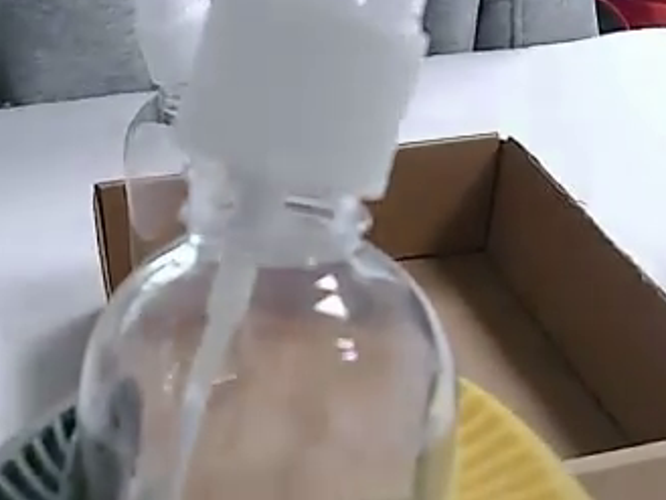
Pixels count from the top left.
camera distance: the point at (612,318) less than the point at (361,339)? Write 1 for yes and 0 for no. 0
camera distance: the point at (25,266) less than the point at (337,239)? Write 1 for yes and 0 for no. 0
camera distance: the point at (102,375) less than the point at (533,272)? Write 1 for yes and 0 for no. 1
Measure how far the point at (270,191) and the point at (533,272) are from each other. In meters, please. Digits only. 0.272
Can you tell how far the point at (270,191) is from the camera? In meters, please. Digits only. 0.086
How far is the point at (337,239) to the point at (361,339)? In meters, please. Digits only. 0.010
